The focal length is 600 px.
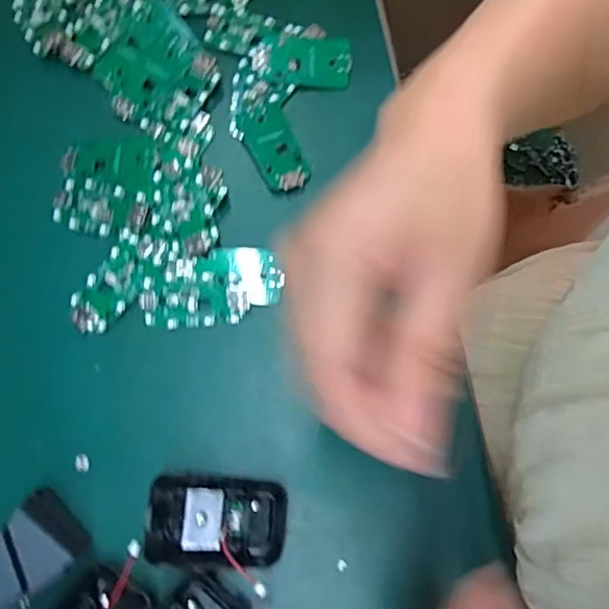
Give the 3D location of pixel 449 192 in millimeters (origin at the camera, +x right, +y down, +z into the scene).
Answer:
(44, -34, 179)

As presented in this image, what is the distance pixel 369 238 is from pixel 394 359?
3.6 centimetres

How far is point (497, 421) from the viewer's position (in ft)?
1.104

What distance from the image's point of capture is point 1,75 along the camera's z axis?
45.5cm

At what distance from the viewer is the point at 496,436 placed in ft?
1.091

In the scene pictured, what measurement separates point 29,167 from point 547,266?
0.384m

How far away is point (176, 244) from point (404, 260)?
215 mm

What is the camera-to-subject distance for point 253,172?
38.5cm

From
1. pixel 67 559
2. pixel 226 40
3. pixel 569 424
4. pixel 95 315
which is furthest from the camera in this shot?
pixel 226 40

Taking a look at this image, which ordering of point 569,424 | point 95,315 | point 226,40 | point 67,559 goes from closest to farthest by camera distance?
1. point 569,424
2. point 67,559
3. point 95,315
4. point 226,40

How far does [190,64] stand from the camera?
39.8 centimetres

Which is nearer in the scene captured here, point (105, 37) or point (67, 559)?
point (67, 559)

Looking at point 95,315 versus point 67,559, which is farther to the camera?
point 95,315

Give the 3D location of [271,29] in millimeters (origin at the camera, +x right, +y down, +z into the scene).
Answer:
(-23, -189, 410)

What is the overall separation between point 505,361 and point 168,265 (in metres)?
0.210

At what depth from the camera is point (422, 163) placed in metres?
0.187

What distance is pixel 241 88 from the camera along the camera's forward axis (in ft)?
1.319

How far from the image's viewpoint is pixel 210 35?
41.3 cm

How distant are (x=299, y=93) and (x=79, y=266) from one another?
0.668 feet

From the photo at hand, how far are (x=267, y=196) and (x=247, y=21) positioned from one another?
132 millimetres

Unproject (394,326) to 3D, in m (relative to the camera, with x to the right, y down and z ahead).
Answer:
(0.027, 0.007, 0.176)

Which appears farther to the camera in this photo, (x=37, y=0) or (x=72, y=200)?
(x=37, y=0)

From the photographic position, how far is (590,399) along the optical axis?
0.700ft
